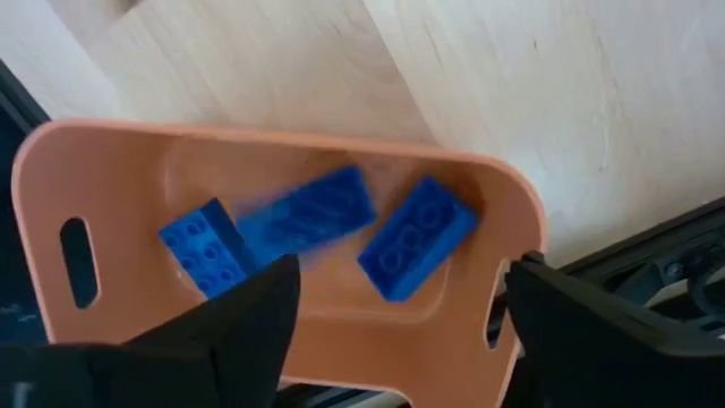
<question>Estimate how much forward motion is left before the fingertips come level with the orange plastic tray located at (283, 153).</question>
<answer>114 millimetres</answer>
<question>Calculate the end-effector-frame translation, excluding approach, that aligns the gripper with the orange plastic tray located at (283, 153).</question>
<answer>58 millimetres to the left / 9 millimetres up</answer>
